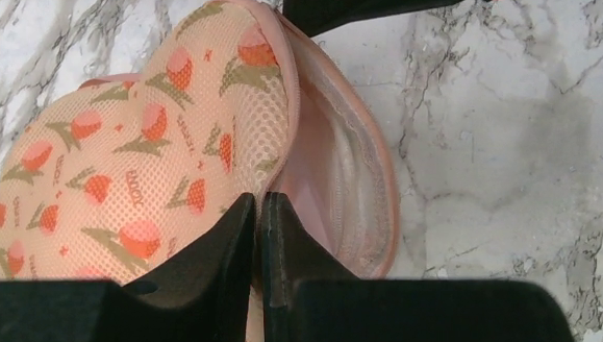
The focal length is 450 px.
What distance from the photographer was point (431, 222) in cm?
27.2

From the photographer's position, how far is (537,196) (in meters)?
0.26

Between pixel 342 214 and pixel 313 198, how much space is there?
15mm

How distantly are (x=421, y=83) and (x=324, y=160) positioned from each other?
0.14 m

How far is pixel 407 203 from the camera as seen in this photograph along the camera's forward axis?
0.911 feet

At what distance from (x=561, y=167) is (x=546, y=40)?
7.9cm

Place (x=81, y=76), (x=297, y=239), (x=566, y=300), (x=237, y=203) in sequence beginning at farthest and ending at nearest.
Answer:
1. (x=81, y=76)
2. (x=566, y=300)
3. (x=237, y=203)
4. (x=297, y=239)

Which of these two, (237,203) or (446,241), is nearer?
(237,203)

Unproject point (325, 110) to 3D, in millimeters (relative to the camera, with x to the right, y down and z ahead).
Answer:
(9, -23, 173)

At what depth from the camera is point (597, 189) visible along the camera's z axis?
0.25m

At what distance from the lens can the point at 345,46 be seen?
12.09 inches

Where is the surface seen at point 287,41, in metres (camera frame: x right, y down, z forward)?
(-0.005, -0.048, 0.165)

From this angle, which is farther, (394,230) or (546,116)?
(546,116)

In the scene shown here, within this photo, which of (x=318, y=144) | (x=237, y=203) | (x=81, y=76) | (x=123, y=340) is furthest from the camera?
(x=81, y=76)

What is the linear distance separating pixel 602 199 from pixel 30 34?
451 mm

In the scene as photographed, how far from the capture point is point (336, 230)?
177mm

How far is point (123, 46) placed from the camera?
35.7 cm

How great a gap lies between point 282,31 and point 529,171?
0.579ft

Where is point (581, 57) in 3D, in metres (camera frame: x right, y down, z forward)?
(0.165, -0.067, 0.268)

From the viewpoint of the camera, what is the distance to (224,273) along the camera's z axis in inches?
3.29

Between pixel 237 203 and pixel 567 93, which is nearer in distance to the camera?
pixel 237 203

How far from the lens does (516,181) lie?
0.867ft

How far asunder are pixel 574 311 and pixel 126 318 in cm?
26.7
